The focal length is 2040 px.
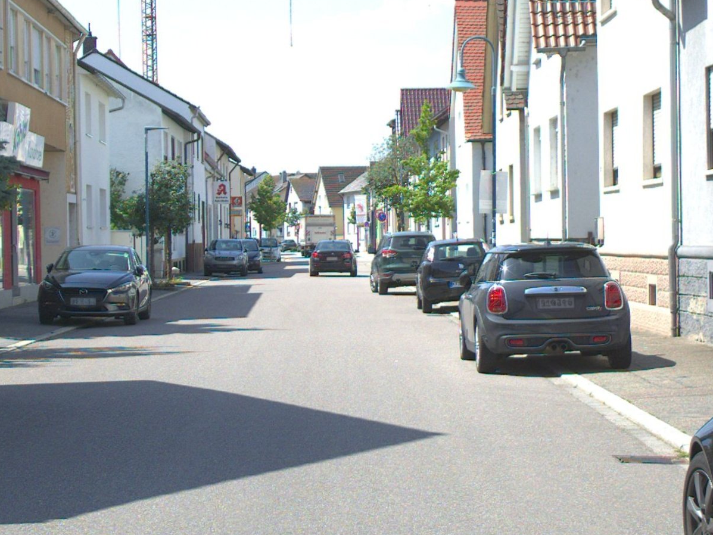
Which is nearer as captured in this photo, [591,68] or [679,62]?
[679,62]

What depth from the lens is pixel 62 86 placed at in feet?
171

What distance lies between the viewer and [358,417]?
56.2ft

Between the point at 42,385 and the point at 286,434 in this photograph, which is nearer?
the point at 286,434

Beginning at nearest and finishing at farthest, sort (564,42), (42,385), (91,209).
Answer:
(42,385) < (564,42) < (91,209)

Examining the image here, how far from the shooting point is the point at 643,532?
1068cm

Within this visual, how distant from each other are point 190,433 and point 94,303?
2133cm

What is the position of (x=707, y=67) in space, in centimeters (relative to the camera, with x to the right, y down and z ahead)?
(465, -263, 2715)

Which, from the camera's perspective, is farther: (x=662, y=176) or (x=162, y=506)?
(x=662, y=176)

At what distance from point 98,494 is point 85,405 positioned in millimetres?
6477

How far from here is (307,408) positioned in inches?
712

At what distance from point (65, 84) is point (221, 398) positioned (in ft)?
117

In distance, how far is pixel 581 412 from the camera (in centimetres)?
1799

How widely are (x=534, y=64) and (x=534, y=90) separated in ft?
2.77

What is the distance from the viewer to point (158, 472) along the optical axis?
13167 millimetres

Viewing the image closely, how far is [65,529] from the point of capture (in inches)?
418

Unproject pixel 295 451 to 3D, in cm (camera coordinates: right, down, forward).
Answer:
(-43, 130, 1455)

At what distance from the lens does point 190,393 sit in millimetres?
19669

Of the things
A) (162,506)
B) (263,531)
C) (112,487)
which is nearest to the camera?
(263,531)

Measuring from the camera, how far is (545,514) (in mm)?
11399

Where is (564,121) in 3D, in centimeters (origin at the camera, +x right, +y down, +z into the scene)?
(436, -305, 4287)

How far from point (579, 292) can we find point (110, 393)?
17.9ft

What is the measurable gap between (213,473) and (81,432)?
323 centimetres
